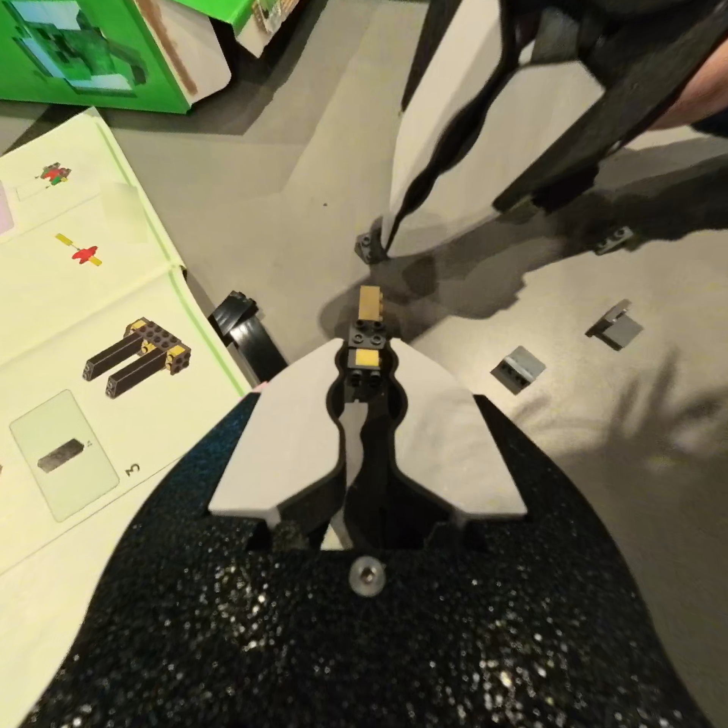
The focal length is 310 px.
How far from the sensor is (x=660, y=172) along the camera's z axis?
0.183 metres

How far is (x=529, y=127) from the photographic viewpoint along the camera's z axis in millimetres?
105

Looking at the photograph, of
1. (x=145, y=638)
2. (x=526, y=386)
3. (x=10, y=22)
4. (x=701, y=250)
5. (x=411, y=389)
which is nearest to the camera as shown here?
(x=145, y=638)

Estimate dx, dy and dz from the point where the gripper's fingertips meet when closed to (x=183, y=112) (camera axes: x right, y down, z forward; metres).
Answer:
(-0.143, -0.190, 0.098)

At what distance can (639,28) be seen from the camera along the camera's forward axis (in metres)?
0.085

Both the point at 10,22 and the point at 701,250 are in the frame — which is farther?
the point at 10,22

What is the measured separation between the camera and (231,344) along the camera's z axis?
0.170m

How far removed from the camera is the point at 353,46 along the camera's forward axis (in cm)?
26.1

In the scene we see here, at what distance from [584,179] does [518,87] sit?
0.056 meters

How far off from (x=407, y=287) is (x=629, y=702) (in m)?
0.159

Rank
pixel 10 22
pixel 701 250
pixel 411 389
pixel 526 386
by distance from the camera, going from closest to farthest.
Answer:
pixel 411 389
pixel 526 386
pixel 701 250
pixel 10 22

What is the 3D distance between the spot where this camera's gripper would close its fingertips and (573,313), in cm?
11.0

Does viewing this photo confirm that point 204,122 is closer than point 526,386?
No

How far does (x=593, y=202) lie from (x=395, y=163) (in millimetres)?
128

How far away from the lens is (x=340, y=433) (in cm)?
8.1

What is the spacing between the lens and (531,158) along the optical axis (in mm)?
106

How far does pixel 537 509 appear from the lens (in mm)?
64

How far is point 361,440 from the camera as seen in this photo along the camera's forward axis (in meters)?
0.145

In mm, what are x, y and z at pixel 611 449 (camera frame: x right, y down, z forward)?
(108, 37, 133)

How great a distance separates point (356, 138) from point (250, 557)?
0.258 m

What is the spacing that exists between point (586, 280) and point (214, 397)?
0.203 metres

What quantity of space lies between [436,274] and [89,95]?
0.325 meters

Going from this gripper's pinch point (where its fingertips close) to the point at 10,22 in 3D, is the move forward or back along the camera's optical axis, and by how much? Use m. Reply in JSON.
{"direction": "forward", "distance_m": 0.070}

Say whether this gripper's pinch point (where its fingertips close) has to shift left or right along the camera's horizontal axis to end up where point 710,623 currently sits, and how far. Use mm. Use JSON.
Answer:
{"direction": "right", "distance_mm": 124}

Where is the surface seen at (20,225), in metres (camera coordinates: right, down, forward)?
(-0.243, -0.098, 0.216)

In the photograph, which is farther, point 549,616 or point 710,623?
point 710,623

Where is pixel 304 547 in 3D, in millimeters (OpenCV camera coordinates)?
(-11, 34, 56)
